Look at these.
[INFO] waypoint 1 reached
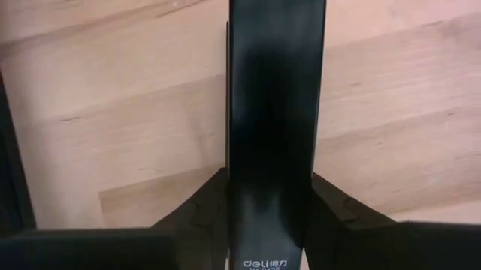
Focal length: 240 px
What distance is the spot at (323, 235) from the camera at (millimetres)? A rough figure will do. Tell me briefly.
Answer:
Approximately 71 millimetres.
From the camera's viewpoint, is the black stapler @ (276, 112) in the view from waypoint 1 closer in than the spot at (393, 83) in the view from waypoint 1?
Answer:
yes
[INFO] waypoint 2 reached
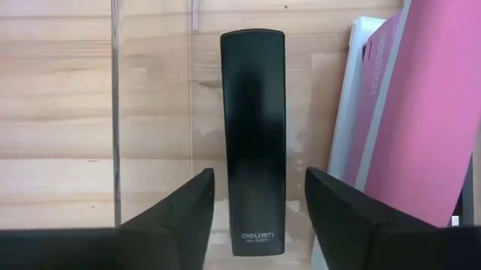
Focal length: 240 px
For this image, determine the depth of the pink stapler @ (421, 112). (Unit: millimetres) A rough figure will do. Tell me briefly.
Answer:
Roughly 94 millimetres from the viewpoint.
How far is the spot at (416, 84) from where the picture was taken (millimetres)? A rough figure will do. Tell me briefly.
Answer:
I'd estimate 95 millimetres.
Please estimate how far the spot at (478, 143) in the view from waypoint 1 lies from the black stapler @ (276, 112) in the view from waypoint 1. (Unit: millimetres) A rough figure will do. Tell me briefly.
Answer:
Roughly 130 millimetres.
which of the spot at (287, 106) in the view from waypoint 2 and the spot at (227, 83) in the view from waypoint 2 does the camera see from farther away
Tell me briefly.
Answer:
It's the spot at (287, 106) in the view from waypoint 2.
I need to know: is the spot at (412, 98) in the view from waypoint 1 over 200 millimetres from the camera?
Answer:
no
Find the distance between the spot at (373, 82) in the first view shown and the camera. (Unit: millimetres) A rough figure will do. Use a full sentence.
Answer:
The spot at (373, 82) in the first view shown sits about 131 millimetres away.
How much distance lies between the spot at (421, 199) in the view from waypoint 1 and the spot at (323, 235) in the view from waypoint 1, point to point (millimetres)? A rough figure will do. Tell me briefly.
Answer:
It comes to 94 millimetres.
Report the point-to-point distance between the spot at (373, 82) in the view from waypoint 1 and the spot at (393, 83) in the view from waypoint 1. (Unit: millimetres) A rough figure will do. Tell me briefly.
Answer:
Roughly 11 millimetres in a straight line.
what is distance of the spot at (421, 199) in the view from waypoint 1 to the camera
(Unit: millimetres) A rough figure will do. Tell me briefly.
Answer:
Around 129 millimetres.
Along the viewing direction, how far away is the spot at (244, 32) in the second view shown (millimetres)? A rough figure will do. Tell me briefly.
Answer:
Close to 106 millimetres.
